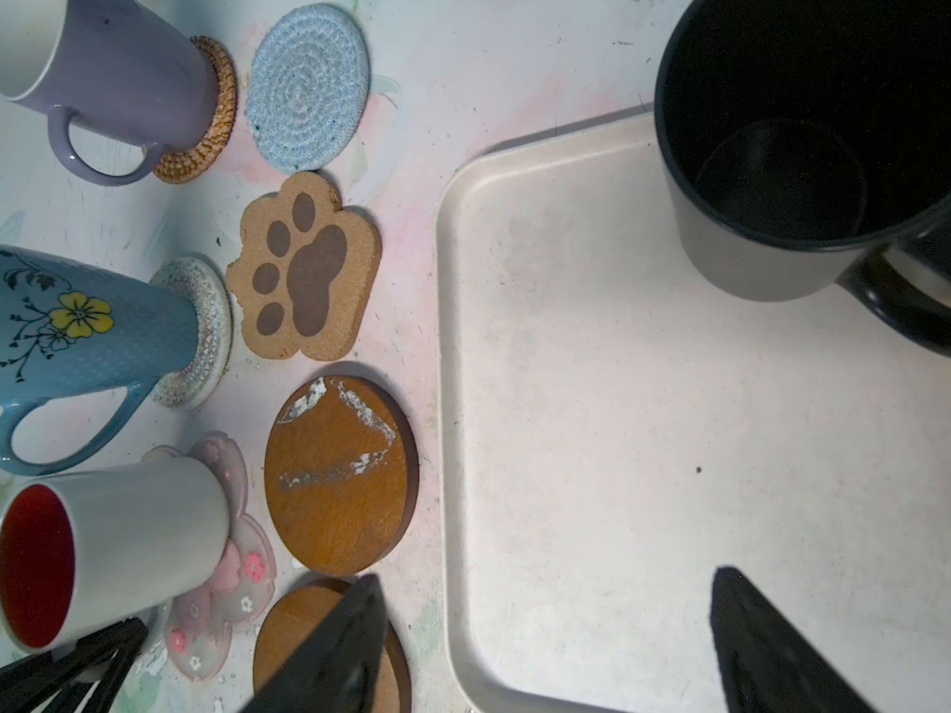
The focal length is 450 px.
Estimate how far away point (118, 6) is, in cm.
27.8
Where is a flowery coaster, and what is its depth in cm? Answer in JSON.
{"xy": [236, 564], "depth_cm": 30.7}
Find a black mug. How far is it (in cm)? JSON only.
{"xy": [844, 125], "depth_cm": 18.3}
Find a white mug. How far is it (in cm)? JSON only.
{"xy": [118, 541], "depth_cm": 24.7}
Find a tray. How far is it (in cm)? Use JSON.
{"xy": [584, 404], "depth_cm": 22.8}
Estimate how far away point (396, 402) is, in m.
0.27
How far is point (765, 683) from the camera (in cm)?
7.1
